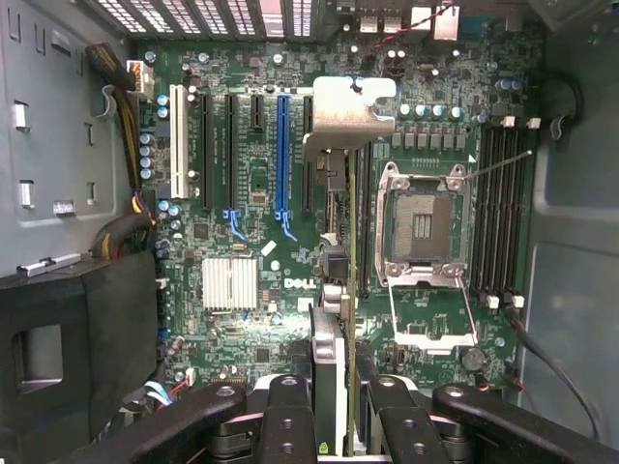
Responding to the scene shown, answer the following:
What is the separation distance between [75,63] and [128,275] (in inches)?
5.33

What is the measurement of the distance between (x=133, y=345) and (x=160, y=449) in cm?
20.6

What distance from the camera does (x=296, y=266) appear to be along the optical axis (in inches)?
12.55

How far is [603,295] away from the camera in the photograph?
24.2 centimetres

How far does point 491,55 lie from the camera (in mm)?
303

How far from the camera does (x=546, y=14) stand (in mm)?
247

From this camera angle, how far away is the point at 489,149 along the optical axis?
0.308m

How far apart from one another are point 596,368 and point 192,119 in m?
0.339

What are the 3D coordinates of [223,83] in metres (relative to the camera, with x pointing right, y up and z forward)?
(-0.067, 0.122, 0.301)

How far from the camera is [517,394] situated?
328mm

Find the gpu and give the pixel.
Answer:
(346,115)

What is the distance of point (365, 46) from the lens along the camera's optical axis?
298mm

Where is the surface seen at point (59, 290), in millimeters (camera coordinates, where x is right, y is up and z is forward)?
(-126, -27, 191)

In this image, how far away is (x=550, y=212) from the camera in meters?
0.298

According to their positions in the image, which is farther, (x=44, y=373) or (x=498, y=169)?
(x=498, y=169)

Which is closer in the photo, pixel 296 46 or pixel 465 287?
pixel 296 46

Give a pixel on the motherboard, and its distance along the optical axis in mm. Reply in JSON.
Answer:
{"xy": [250, 183], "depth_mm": 310}

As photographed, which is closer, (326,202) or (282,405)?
(282,405)

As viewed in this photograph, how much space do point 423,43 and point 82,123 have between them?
25.2cm
